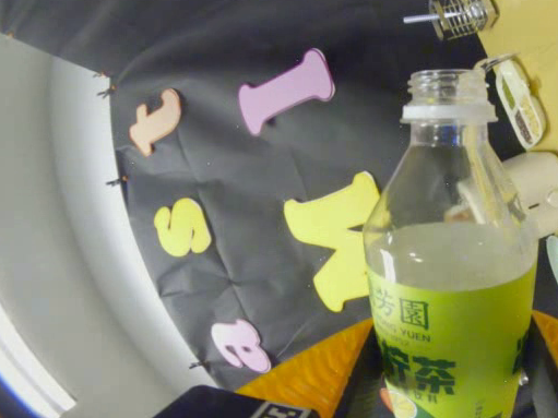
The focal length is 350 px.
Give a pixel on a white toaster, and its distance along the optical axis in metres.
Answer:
(548,194), 0.409 metres

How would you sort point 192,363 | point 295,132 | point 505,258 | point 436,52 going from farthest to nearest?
point 192,363 > point 295,132 > point 436,52 > point 505,258

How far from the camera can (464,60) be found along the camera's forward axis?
25.21 inches

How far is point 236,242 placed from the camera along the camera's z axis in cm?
106.3

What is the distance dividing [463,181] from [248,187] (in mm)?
915

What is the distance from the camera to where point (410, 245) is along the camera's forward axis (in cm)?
10.0

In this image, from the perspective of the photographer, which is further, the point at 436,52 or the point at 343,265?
the point at 343,265

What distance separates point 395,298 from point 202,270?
1.124 metres

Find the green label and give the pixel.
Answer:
[450, 287]

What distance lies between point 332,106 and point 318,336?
0.744 metres

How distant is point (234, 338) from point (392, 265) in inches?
47.65

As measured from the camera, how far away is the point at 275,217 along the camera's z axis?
3.194ft

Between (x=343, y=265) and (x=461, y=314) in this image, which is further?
(x=343, y=265)

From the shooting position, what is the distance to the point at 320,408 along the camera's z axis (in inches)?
3.42

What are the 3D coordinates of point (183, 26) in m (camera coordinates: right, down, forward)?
(-0.405, -0.652, 1.023)

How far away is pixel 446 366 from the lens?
9.9 cm

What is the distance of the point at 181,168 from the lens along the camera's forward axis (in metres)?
1.115

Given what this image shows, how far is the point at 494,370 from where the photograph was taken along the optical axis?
0.315 feet

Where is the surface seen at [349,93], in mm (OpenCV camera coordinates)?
(156, -316, 792)
